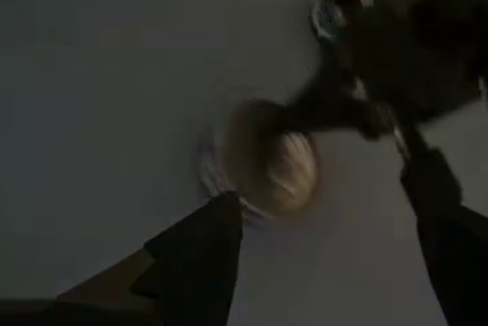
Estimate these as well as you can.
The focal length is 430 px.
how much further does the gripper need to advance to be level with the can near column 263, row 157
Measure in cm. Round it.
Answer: 18
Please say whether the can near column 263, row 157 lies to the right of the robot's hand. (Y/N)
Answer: N
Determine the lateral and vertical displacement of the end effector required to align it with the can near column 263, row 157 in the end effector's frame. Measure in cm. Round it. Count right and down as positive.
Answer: (-3, 6)
